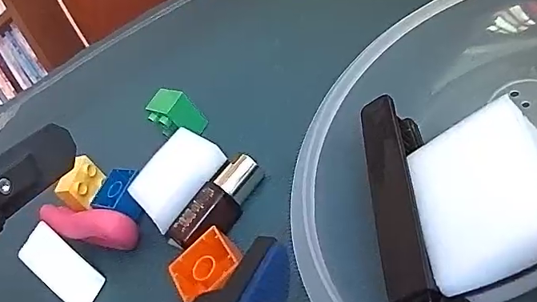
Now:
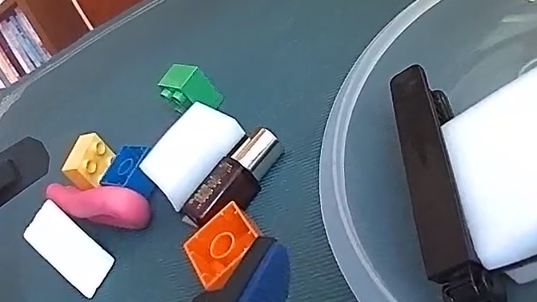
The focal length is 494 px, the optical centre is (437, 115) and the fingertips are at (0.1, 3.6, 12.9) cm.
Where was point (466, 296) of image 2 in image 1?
out of view
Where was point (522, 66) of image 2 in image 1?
[493, 92]
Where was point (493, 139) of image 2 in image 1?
[457, 168]
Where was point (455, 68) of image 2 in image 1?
[427, 94]
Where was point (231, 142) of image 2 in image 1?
[214, 167]
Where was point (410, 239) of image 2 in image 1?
[375, 266]
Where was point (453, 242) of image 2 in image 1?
[414, 270]
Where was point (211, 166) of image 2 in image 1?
[195, 190]
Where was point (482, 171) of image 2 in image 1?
[445, 199]
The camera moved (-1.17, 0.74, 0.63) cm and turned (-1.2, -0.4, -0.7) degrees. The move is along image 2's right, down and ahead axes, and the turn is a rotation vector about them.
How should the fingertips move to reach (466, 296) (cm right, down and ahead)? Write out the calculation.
Match in image 1: out of view, so can't triangulate
Depth: about 14.0 cm
Right of the camera: about 0.9 cm
Down from the camera: about 5.4 cm
From the fingertips = (right, down, depth) - fingertips = (0.9, 5.4, 14.0) - (0.1, 3.6, 12.9) = (0.8, 1.8, 1.1) cm
Between the fingers? no
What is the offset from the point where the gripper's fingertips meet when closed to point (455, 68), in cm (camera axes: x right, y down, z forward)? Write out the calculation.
Match in image 1: (427, 94)
Lens distortion: small
Without the rotation = (427, 94) rotated by (1.2, 0.4, 0.7) degrees = (431, 84)
Disparity in x = 431 - 455 = -24 px
Pixels from centre = 431 - 437 = -6 px
Depth = (focal length * move right - pixels from centre * move ahead) / disparity = (494 * (-1.17) - (-6) * 0.63) / (-24) = (-577.98 - (-3.78)) / (-24) = -574.2 / (-24) = 23.9 cm
Right of the camera = (x - centre x) * depth / focal length = (455 - 437) * 23.9 / 494 = 0.9 cm
Down from the camera = (y - centre y) * depth / focal length = (68 - 115) * 23.9 / 494 = -2.3 cm
From the fingertips = (right, down, depth) - fingertips = (0.9, -2.3, 23.9) - (0.1, 3.6, 12.9) = (0.8, -5.9, 11.0) cm
Between the fingers? no
